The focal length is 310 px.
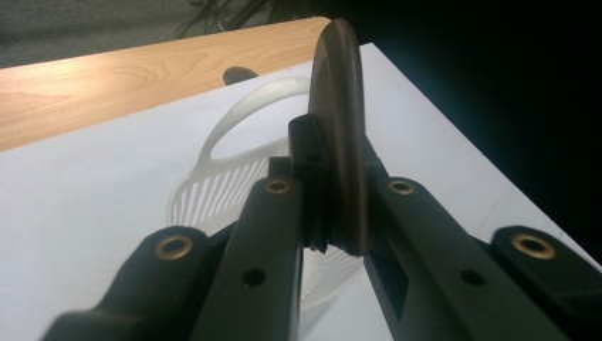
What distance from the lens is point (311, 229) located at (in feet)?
0.293

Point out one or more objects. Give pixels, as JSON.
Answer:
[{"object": "looped handle", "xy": [244, 118]}, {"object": "disc", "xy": [342, 107]}]

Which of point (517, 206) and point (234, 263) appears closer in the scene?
point (234, 263)

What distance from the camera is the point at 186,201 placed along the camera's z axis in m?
0.182

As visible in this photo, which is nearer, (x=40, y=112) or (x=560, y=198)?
(x=40, y=112)

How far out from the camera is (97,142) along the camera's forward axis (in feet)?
0.804

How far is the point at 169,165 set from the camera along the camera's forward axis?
0.259 m

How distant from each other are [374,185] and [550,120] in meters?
0.547

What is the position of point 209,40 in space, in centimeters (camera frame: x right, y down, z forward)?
(-11.6, -16.5, 38.9)

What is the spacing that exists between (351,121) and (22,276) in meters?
0.223

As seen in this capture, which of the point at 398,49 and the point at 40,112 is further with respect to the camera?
the point at 398,49

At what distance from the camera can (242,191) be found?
23.1cm

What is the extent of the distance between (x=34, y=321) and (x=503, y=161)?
62.7 centimetres

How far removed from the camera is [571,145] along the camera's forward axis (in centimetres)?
47.1

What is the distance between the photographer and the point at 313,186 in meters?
0.088

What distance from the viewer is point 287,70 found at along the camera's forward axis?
384mm

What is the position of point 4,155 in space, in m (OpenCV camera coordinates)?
(-0.208, -0.011, 0.215)

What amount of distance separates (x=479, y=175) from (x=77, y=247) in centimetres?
45.6
